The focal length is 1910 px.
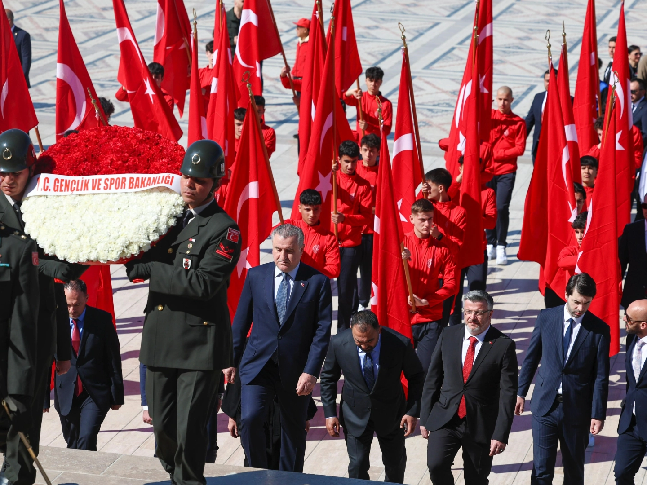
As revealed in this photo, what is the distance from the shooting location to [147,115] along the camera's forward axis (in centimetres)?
2413

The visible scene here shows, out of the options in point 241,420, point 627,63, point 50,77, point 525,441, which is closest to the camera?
point 241,420

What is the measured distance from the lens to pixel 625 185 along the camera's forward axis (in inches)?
752

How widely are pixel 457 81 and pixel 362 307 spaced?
21823 mm

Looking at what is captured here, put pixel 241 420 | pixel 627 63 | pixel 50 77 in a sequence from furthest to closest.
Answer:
pixel 50 77 > pixel 627 63 > pixel 241 420

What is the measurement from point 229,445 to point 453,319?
4340 mm

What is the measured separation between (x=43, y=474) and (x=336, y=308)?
12.2 meters

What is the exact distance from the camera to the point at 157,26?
26.6 metres

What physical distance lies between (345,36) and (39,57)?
2384 cm

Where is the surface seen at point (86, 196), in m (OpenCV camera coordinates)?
(-1.35, -0.26, 10.84)

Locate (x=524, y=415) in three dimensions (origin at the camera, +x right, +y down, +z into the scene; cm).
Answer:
(190, 163, 1802)

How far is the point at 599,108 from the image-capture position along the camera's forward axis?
26566 millimetres

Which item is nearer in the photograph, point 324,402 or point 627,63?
point 324,402

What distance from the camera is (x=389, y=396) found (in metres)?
14.2

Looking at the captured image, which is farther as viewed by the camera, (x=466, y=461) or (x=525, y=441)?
(x=525, y=441)

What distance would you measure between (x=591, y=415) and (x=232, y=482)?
352cm

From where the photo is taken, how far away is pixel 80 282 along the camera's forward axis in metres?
15.2

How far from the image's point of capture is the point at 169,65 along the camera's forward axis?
2691 cm

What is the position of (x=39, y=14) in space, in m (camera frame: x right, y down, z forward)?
(-8.18, -6.58, 55.02)

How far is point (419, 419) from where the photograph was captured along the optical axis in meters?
17.2

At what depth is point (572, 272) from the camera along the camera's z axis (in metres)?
18.0

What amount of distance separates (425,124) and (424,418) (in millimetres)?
23999

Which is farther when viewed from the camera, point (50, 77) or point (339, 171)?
point (50, 77)
